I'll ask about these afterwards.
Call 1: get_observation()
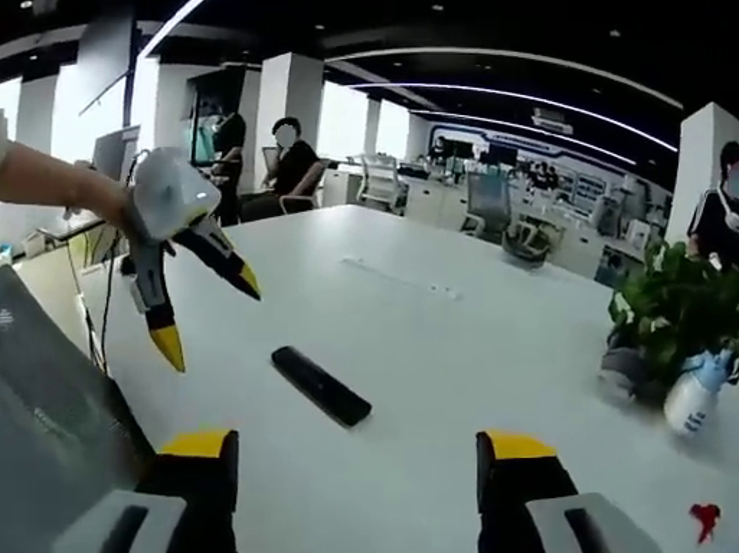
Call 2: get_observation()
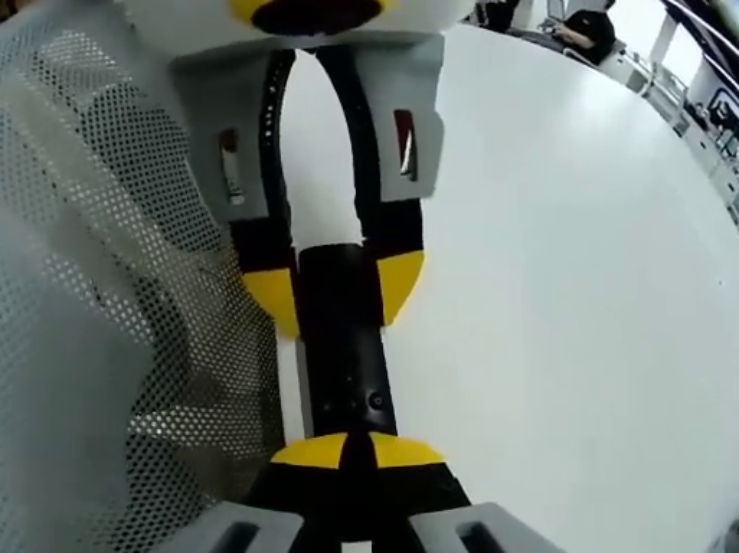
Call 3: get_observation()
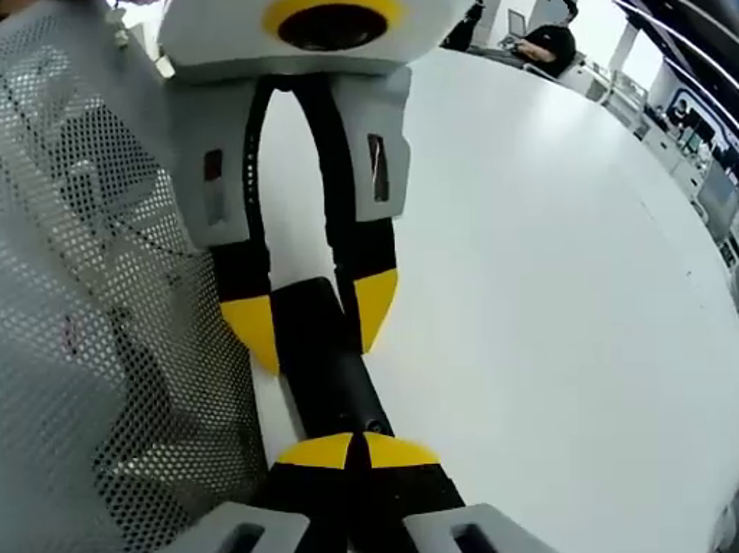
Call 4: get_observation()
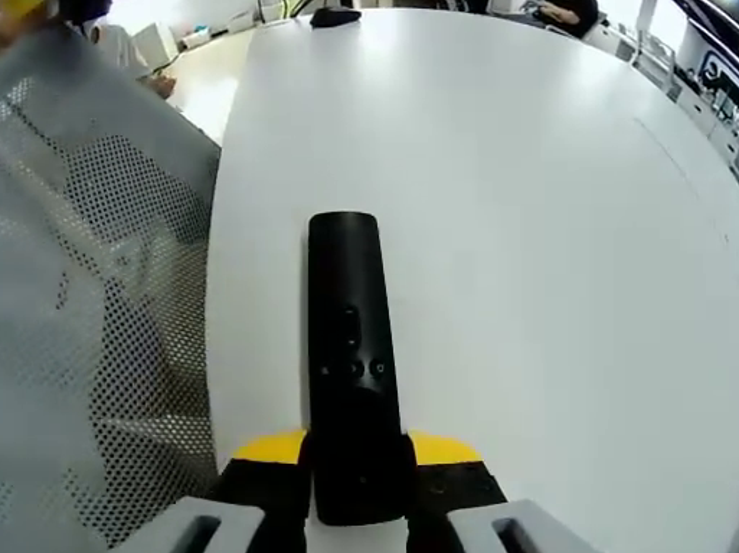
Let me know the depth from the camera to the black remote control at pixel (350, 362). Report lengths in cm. 12.3 cm.
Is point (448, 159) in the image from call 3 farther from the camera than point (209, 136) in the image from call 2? Yes.
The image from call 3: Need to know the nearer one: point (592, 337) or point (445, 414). Point (445, 414).
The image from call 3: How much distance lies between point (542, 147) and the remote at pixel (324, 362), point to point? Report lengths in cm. 40.4 cm.
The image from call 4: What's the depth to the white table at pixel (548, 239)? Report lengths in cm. 17.6 cm.
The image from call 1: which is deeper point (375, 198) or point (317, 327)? Point (375, 198).
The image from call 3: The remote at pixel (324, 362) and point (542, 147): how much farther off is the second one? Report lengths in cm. 20.8 cm.
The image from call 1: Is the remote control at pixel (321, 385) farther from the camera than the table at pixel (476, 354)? No.
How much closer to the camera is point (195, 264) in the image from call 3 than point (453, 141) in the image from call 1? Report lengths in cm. 496.8 cm.
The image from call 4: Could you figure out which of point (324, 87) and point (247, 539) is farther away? Point (324, 87).
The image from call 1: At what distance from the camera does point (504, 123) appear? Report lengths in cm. 512.0 cm.
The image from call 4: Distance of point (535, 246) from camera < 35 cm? Yes.
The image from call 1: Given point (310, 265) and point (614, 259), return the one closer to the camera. Point (310, 265).
